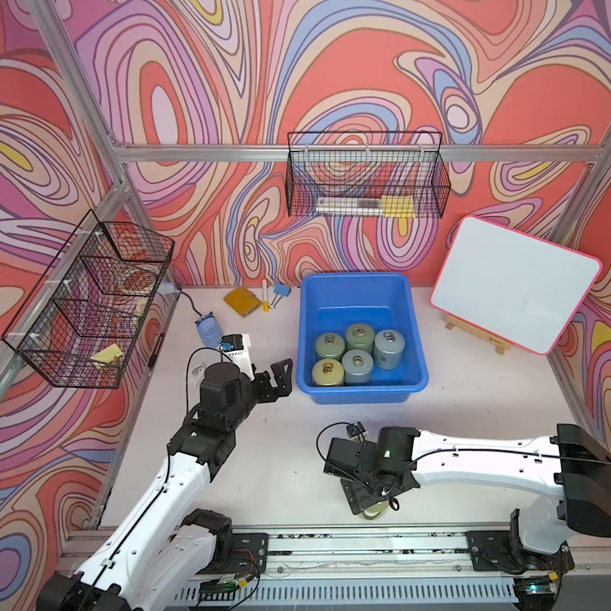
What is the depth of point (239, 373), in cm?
61.0
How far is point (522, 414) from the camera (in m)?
0.94
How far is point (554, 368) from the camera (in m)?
1.04
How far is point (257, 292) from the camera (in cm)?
121.5
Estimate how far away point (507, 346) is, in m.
1.03
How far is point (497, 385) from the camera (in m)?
1.00
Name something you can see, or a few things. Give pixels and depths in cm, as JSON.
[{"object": "blue-grey tea canister", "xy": [357, 364], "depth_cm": 92.7}, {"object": "wooden whiteboard stand", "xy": [451, 322], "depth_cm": 108.0}, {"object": "pink framed whiteboard", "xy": [524, 299], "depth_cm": 97.4}, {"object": "yellow sticky note pad", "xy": [244, 302], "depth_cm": 117.5}, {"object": "small blue clip", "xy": [280, 289], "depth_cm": 121.4}, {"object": "blue plastic basket", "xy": [329, 303], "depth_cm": 114.8}]
